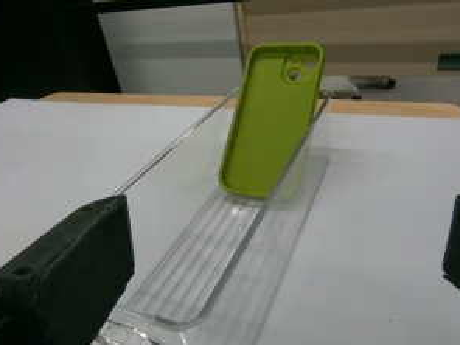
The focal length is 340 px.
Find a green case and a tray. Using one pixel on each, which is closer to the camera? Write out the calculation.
Green case: at (277, 100), depth ≈ 32.2 cm
Tray: at (215, 236), depth ≈ 27.1 cm
Comparison: 27.1 < 32.2
Closer: tray
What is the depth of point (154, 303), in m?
0.224
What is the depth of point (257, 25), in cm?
144.6
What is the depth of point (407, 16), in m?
1.226
